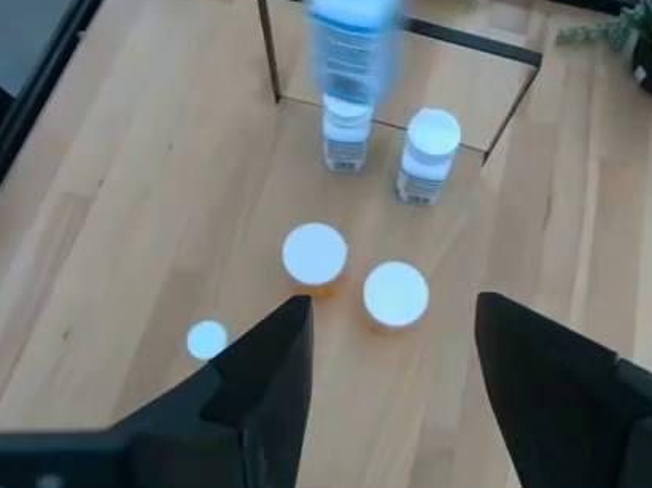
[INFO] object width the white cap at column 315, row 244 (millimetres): 44
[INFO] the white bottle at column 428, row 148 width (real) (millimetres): 38
